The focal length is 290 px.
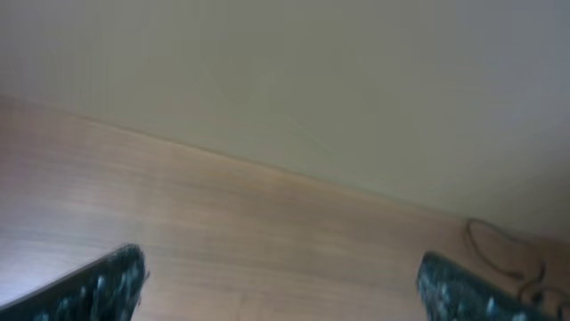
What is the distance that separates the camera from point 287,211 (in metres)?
0.597

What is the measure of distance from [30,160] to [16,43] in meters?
0.194

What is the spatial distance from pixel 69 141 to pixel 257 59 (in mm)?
397

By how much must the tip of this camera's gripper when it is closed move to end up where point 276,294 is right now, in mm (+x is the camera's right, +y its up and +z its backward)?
(-14, -185, -376)

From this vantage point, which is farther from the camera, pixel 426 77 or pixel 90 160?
pixel 90 160

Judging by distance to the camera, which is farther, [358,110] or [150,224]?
[358,110]

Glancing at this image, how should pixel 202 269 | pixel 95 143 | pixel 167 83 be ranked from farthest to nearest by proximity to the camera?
1. pixel 95 143
2. pixel 167 83
3. pixel 202 269

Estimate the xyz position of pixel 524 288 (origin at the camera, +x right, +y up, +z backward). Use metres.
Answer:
(0.548, -0.292, -0.657)

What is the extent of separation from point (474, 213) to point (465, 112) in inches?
13.20

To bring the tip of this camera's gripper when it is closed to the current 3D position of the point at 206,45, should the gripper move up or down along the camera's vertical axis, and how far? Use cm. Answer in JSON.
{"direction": "up", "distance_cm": 21.9}

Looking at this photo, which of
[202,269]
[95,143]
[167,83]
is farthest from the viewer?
[95,143]

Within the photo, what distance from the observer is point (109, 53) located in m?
0.476

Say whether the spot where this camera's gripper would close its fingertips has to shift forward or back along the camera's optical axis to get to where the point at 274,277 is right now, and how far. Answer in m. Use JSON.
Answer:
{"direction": "forward", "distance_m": 0.395}

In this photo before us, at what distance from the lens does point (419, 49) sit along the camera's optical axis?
0.446 meters

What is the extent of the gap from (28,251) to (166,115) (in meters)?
0.297

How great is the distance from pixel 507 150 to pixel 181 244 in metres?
0.648

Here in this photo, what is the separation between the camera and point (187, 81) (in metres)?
0.506

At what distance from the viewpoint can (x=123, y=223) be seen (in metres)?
0.473

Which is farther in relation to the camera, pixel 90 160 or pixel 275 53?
pixel 90 160

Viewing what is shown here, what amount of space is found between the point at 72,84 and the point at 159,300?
41.1 centimetres

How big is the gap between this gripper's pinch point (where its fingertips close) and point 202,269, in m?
0.414

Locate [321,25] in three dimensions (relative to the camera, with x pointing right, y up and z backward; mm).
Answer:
(53, 202, -429)

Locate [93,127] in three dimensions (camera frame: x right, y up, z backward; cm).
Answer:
(-39.0, 6.7, -58.2)

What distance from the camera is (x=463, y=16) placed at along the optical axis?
0.410 metres

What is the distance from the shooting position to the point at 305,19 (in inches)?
16.68

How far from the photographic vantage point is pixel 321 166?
0.634 m

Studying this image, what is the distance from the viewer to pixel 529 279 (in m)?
0.680
